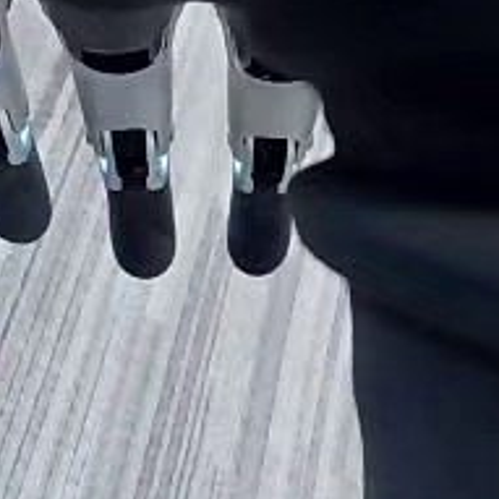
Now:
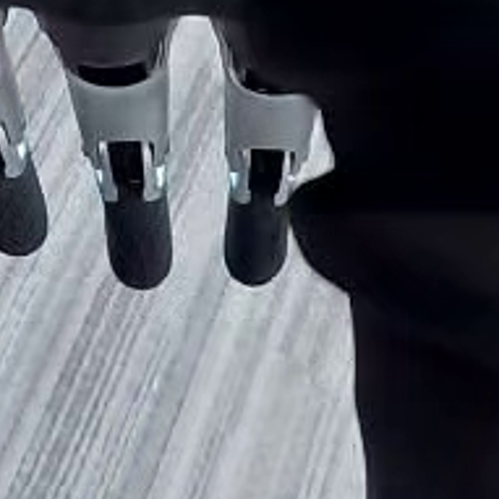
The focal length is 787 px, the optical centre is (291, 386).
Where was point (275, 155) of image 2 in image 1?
on the gripper
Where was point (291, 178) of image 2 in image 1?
on the gripper
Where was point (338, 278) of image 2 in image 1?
on the gripper
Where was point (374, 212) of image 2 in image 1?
on the gripper
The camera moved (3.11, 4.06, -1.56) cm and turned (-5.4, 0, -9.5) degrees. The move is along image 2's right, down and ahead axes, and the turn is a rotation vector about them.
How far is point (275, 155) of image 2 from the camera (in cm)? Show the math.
Match in image 1: it moves with the camera, so can't triangulate
Estimated depth ≈ 14.7 cm
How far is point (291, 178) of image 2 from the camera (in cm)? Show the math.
Match in image 1: it moves with the camera, so can't triangulate
Estimated depth ≈ 15.4 cm
